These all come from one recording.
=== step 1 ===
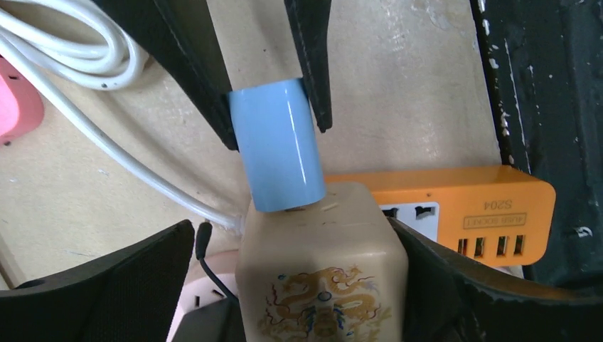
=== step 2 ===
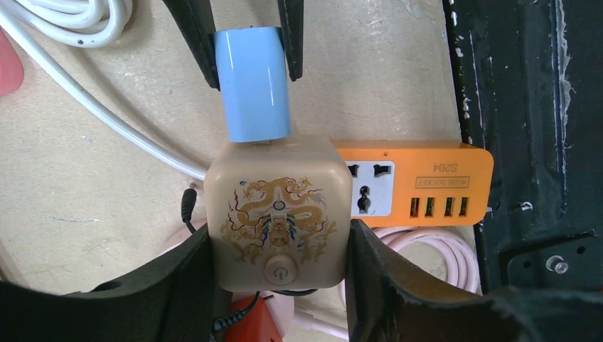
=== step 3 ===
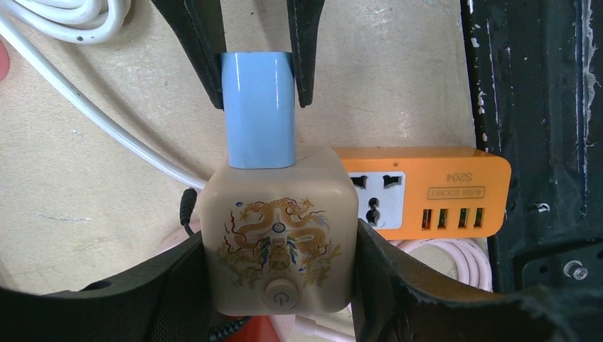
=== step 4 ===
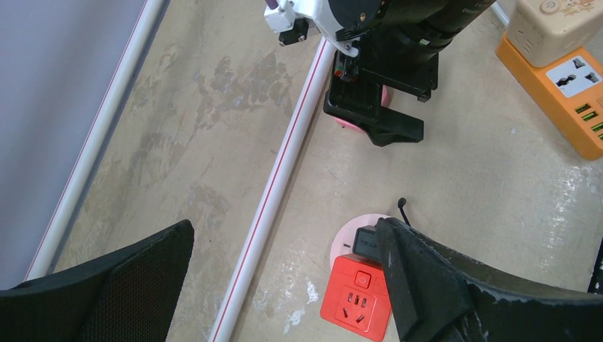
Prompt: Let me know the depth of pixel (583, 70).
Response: Around 29.6 cm

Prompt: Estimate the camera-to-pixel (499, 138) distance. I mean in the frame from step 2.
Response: Around 20.6 cm

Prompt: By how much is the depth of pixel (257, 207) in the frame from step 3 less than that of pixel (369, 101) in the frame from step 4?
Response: 16.8 cm

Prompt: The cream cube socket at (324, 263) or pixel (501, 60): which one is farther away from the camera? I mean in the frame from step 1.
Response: Pixel (501, 60)

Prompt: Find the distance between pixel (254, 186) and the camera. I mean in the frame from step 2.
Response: Around 11.1 cm

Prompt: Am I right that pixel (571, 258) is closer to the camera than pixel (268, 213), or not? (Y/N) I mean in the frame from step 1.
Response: N

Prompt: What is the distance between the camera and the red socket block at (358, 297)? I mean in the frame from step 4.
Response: Around 27.5 cm

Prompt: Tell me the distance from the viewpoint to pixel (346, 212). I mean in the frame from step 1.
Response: Around 11.1 cm

